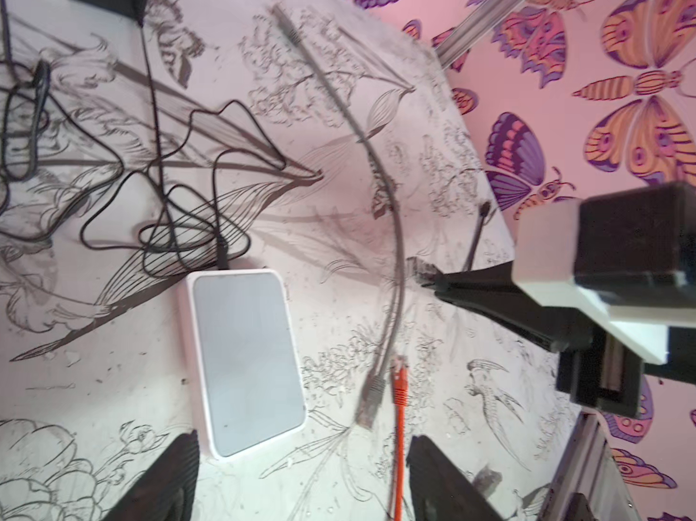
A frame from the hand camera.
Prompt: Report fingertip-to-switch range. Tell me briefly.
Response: roughly 112 mm

